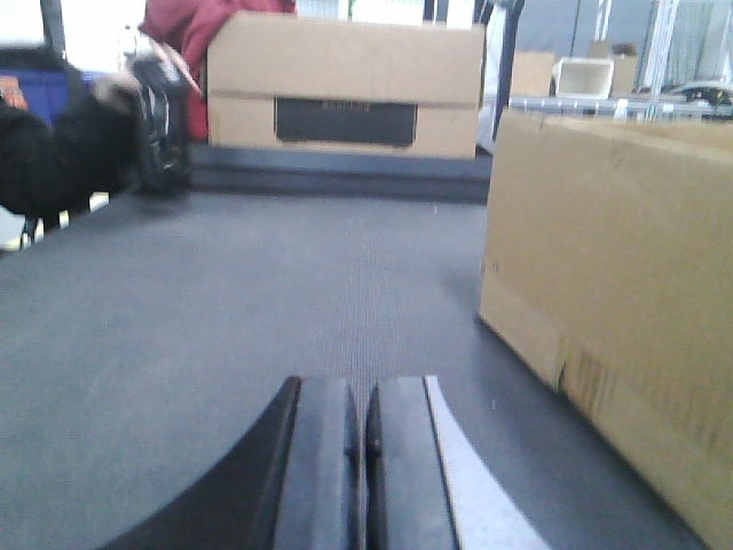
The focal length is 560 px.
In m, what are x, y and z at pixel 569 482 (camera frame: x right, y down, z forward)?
(0.128, 0.137, 0.336)

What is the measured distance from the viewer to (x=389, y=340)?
501 mm

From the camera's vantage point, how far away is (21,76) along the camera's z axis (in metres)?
1.216

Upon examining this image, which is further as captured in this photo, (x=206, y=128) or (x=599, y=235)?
(x=206, y=128)

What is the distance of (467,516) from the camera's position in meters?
0.070

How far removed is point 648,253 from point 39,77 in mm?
1286

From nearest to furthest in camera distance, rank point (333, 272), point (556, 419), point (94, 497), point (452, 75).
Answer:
point (94, 497) → point (556, 419) → point (333, 272) → point (452, 75)

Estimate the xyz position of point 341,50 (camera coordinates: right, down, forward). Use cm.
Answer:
(-2.0, -36.0, 102.3)

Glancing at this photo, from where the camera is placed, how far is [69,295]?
0.578m

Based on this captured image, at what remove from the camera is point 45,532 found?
11.36 inches

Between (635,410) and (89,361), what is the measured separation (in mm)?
393

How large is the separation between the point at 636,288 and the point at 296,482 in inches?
12.08

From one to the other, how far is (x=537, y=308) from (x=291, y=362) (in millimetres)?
200

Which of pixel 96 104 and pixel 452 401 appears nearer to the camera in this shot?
pixel 452 401

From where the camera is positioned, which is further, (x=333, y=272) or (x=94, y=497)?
(x=333, y=272)

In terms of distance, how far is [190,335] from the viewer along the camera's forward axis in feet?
1.642

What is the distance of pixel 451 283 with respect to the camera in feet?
2.100

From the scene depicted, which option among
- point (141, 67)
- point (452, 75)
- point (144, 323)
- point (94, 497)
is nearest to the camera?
point (94, 497)

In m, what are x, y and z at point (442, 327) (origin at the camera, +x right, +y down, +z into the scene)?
(0.084, 0.072, 0.533)

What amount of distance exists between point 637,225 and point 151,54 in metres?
0.765

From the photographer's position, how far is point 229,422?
0.381 meters

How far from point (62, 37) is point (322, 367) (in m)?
1.272

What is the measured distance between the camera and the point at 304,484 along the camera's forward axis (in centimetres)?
7.5
